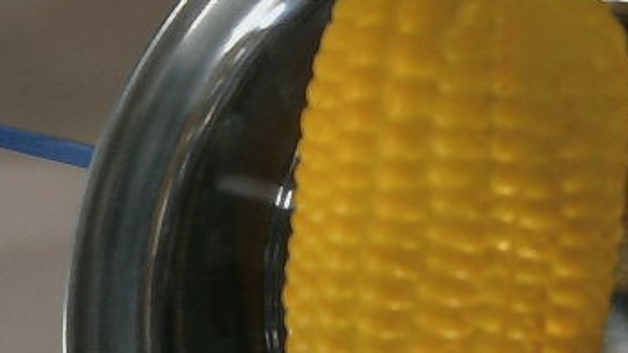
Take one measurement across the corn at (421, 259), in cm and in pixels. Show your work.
Physical size ≈ 5.0 cm
Opposite edges: (291, 245), (613, 280)
Apparent size = √((613 − 291)² + (280 − 245)²) = 324 px
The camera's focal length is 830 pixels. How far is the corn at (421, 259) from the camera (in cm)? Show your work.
Depth = focal length × physical size / apparent size = 830 × 5.0 / 324 = 12.8 cm
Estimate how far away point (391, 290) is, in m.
0.120
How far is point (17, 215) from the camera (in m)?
0.388
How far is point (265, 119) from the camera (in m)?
0.245
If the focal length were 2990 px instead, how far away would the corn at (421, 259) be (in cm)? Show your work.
Depth = focal length × physical size / apparent size = 2990 × 5.0 / 324 = 46.1 cm
